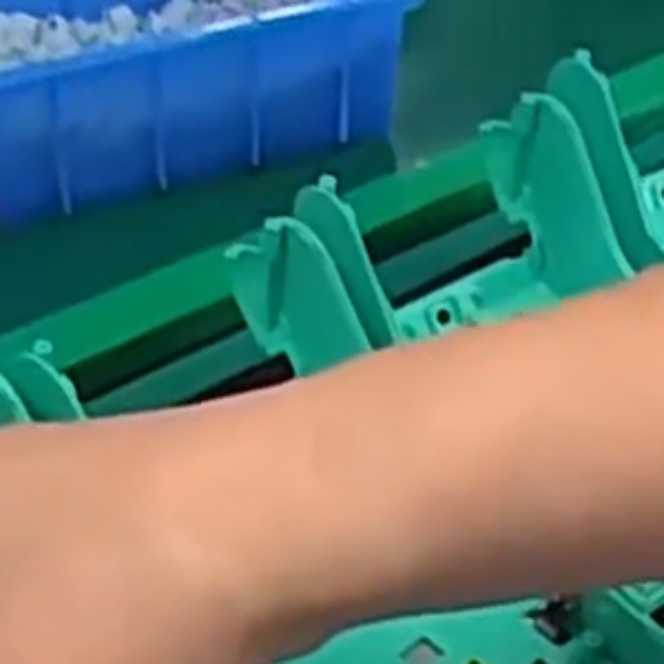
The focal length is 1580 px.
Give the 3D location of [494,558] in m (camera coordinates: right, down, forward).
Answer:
(0.027, 0.038, 0.261)

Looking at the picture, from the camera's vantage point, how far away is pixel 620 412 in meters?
0.255

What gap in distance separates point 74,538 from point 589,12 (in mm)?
465

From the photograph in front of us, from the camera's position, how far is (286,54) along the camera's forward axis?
473mm

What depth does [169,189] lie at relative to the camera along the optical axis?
481 millimetres

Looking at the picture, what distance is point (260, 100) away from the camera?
0.481 m

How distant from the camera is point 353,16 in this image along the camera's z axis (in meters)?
0.469

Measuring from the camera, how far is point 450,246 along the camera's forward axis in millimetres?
486

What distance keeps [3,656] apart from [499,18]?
0.479 metres

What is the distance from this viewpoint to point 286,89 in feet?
1.584

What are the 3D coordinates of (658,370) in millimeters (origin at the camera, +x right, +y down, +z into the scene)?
(53, 6, 257)

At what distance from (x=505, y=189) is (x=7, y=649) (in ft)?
0.783

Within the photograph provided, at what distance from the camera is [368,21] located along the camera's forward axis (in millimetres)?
473

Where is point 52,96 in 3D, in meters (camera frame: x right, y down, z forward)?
(-0.077, -0.065, 0.443)

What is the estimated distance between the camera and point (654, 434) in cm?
25.5
